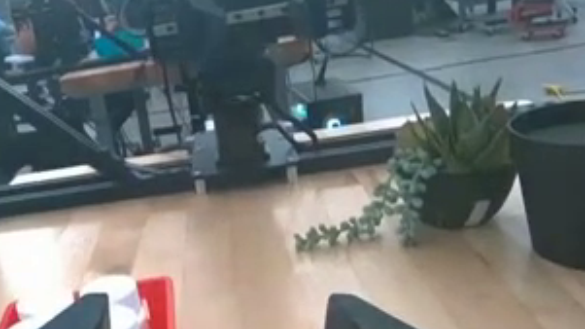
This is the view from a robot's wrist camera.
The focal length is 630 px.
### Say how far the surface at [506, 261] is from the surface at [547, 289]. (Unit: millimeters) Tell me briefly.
A string stretched from the surface at [506, 261] to the surface at [547, 289] would measure 46 millimetres.

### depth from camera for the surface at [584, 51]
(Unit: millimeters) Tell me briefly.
In camera coordinates, the surface at [584, 51] has a depth of 3713 millimetres.

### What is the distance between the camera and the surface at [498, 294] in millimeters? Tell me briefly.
Looking through the camera, the surface at [498, 294] is about 471 millimetres away.

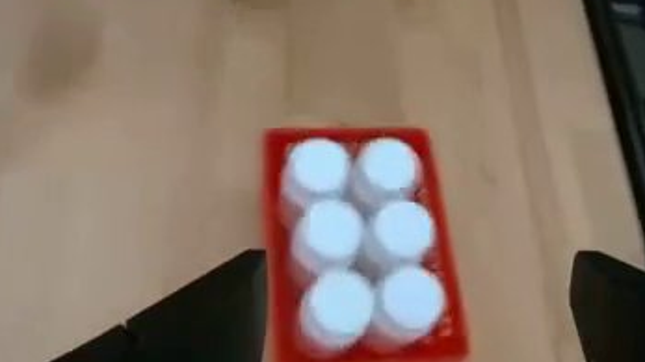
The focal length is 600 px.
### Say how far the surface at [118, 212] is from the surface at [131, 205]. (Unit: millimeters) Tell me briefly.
A string stretched from the surface at [118, 212] to the surface at [131, 205] would measure 10 millimetres.

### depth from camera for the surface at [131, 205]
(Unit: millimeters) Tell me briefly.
In camera coordinates, the surface at [131, 205] has a depth of 416 millimetres.

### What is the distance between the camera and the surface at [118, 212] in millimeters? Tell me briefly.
Looking through the camera, the surface at [118, 212] is about 412 millimetres away.

